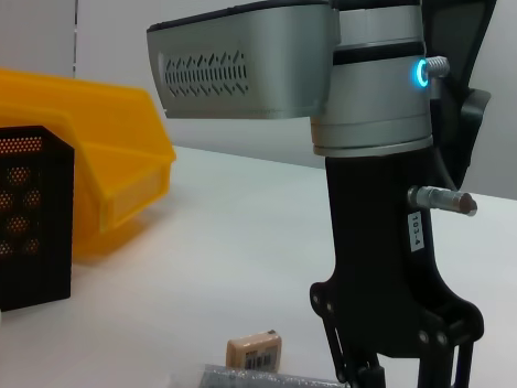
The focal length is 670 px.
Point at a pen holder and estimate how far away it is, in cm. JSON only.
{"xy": [4, 178], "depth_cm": 42.7}
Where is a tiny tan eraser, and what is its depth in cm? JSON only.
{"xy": [257, 352], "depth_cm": 38.7}
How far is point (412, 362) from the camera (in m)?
0.43
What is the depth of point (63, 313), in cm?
45.4
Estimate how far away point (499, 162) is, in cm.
259.0
